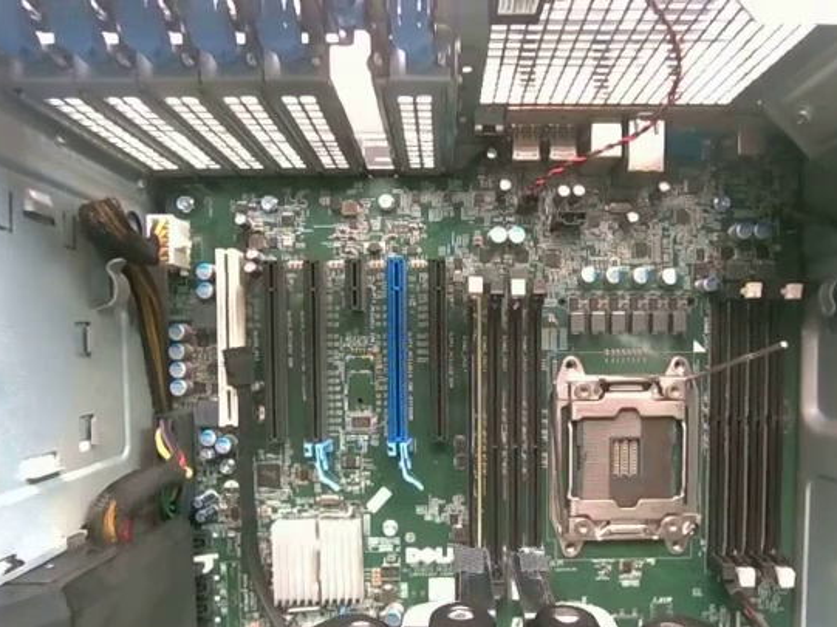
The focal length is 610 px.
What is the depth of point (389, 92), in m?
0.208
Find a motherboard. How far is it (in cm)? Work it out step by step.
Pixel: (488, 349)
Endpoints: (199, 463), (795, 406)
Apparent size = sqrt((795 - 199)**2 + (463 - 406)**2) = 599 px
True size ~ 31.2 cm
Depth = focal length * true size / apparent size = 610 * 31.2 / 599 = 31.8 cm
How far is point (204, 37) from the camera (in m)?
0.189
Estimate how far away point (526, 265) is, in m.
0.312
